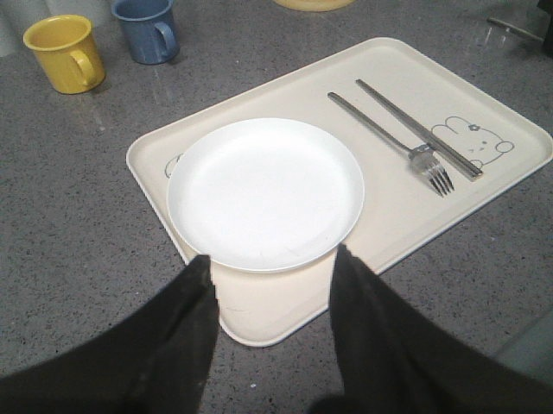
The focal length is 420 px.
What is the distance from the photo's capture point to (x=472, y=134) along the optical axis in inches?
17.83

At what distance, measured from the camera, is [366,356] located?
90mm

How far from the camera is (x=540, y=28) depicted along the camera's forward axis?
22.83 inches

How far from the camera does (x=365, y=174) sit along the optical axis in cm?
42.2

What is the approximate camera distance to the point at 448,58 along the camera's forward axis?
21.49 inches

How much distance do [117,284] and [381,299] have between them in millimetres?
314

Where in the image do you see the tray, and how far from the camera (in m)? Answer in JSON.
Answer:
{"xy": [259, 311], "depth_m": 0.336}

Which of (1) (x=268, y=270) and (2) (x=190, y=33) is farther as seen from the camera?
(2) (x=190, y=33)

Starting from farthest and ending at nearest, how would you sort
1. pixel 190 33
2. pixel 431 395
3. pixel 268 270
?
pixel 190 33
pixel 268 270
pixel 431 395

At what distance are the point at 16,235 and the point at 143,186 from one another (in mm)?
121

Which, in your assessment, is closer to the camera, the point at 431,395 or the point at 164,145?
the point at 431,395

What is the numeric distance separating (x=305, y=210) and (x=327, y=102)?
164 mm

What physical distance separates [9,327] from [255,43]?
0.442m

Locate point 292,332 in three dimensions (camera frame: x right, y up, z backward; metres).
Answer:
(0.011, -0.109, -0.319)

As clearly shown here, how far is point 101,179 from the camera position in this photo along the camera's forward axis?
17.15 inches

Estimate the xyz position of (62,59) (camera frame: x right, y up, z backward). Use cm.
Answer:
(-24.6, 14.7, -49.0)

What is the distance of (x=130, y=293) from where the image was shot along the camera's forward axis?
1.154 ft

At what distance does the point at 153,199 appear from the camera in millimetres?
406
